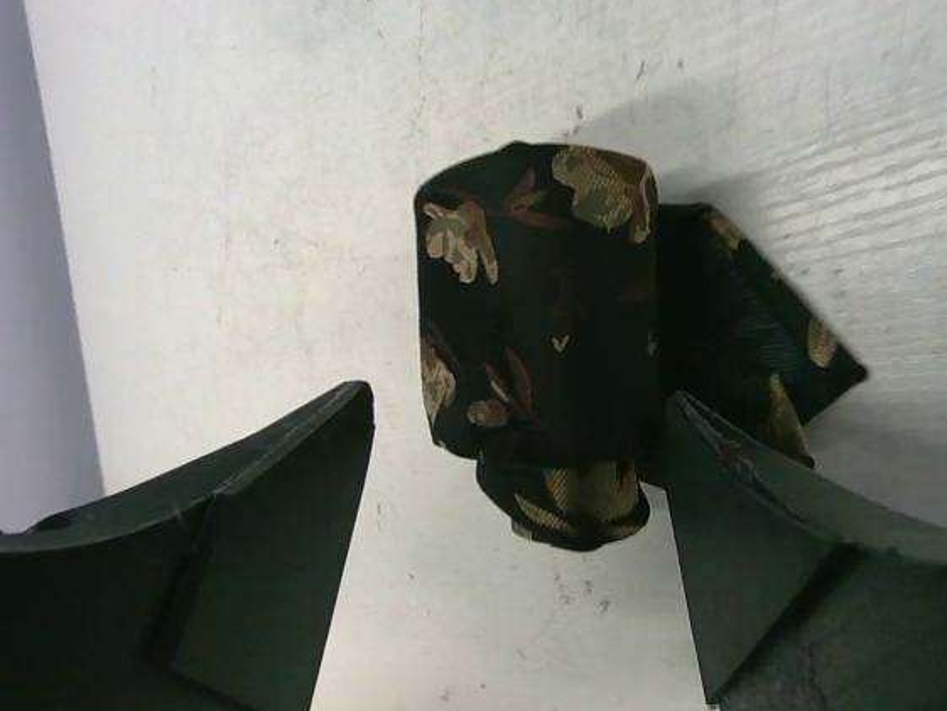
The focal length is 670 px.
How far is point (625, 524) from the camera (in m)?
0.147
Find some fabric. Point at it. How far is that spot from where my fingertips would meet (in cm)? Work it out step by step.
Where the fingertips would meet: at (514, 403), depth ~ 14.9 cm
Fabric: at (579, 298), depth ~ 13.6 cm
Ahead = object depth - fingertip depth = 13.6 - 14.9 = -1.3 cm
Right of the fingertips ~ 1.4 cm
Down from the fingertips ~ -2.3 cm
Total distance = sqrt(ahead**2 + right**2 + down**2) = sqrt((-1.3)**2 + 1.4**2 + (-2.3)**2) = 3.0 cm
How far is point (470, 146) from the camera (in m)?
0.230
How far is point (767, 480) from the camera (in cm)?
9.2
